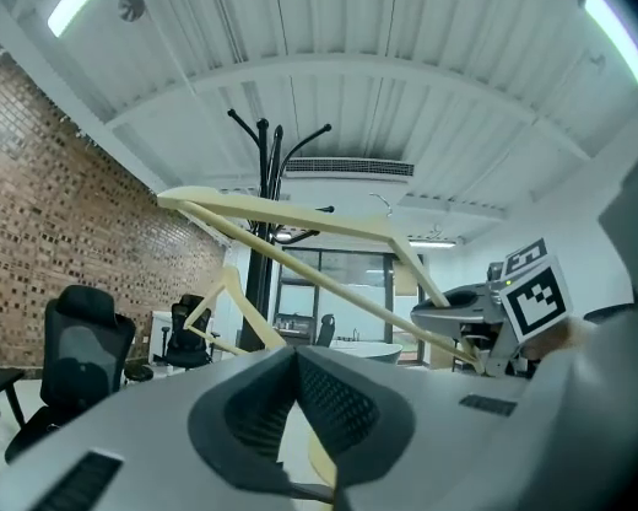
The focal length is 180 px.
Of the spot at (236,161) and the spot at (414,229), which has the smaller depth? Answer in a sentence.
The spot at (236,161) is closer to the camera.
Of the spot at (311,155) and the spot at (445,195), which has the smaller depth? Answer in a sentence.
The spot at (311,155) is closer to the camera.
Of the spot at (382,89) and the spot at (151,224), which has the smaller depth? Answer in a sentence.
The spot at (382,89) is closer to the camera.
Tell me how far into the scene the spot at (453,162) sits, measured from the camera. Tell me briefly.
Roughly 9 feet from the viewpoint.
